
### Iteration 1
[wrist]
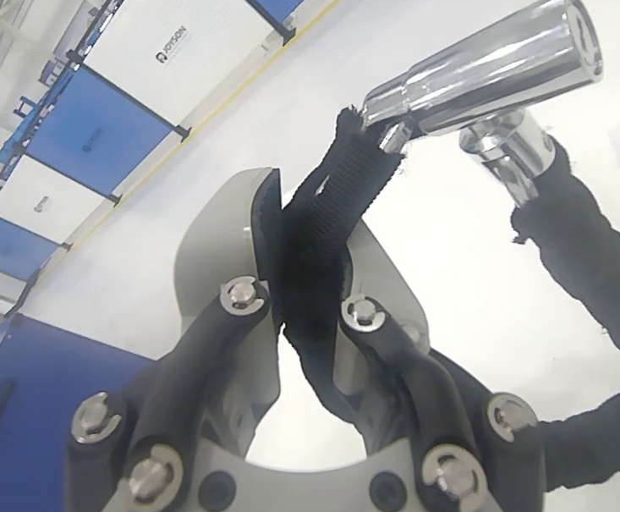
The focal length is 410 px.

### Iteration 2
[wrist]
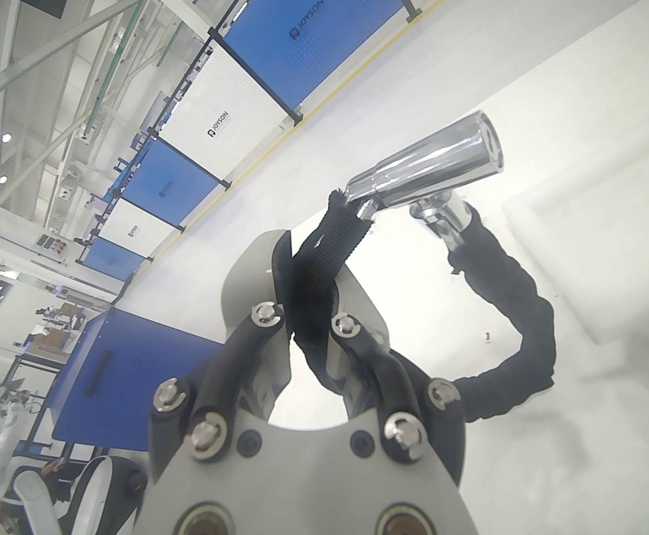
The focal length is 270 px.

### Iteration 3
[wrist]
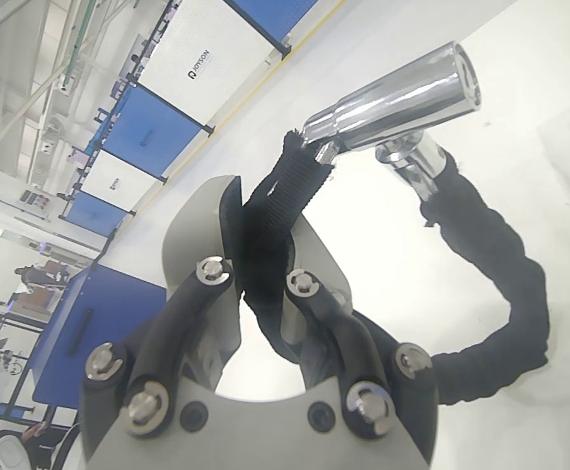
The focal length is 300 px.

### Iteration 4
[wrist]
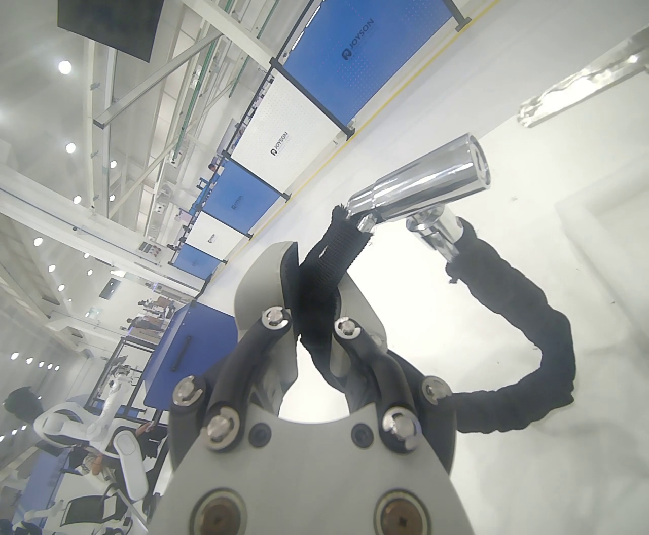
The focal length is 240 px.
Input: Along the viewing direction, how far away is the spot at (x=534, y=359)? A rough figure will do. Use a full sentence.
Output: The depth of the spot at (x=534, y=359) is 0.24 m.
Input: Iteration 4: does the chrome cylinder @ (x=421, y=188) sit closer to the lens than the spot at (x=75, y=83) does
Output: yes
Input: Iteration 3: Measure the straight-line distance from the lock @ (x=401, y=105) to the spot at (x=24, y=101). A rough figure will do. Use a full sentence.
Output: The direct distance between the lock @ (x=401, y=105) and the spot at (x=24, y=101) works out to 6.78 m.
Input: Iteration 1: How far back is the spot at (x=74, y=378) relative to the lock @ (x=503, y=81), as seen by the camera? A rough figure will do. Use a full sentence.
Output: Subtracting the depth of the lock @ (x=503, y=81) from that of the spot at (x=74, y=378) gives 0.89 m.
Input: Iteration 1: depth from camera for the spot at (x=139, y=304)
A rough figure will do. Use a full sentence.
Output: The spot at (x=139, y=304) sits 2.80 m from the camera.
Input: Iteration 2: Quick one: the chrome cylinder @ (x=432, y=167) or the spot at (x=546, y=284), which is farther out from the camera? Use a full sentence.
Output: From the camera's viewpoint, the farther of the spot at (x=546, y=284) and the chrome cylinder @ (x=432, y=167) is the spot at (x=546, y=284).
